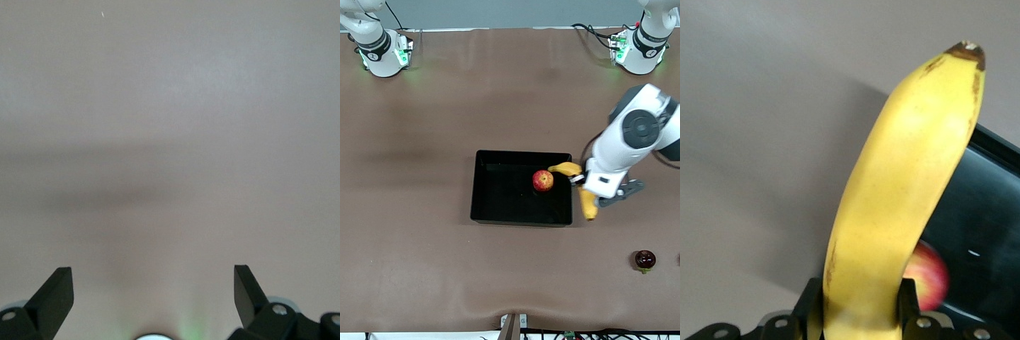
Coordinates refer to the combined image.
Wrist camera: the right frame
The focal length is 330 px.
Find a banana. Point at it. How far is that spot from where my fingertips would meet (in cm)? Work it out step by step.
Where the fingertips would meet: at (860, 308), depth: about 16.4 cm
Banana: at (904, 198), depth: about 12.9 cm
Ahead = object depth - fingertip depth = 12.9 - 16.4 = -3.5 cm
Right of the fingertips: about 1.9 cm
Down from the fingertips: about -5.7 cm
Distance = sqrt(ahead^2 + right^2 + down^2) = sqrt((-3.5)^2 + 1.9^2 + (-5.7)^2) = 7.0 cm
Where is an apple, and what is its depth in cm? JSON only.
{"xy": [931, 279], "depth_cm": 31.9}
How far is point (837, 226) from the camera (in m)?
0.138
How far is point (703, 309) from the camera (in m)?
0.390
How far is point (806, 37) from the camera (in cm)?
32.2
